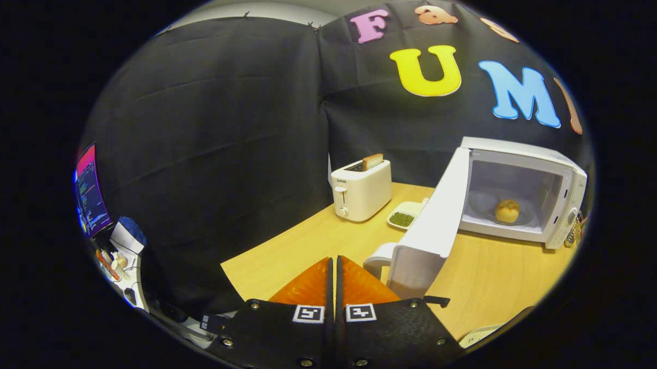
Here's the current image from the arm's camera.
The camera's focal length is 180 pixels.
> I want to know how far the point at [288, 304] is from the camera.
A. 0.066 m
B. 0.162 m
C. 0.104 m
A
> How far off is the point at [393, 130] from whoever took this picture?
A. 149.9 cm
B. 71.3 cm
B
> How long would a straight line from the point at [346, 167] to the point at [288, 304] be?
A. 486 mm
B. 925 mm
A
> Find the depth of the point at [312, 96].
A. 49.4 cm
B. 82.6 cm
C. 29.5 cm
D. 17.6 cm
B
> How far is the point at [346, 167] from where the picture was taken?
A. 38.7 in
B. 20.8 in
B
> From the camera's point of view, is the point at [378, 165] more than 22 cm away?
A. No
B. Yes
B
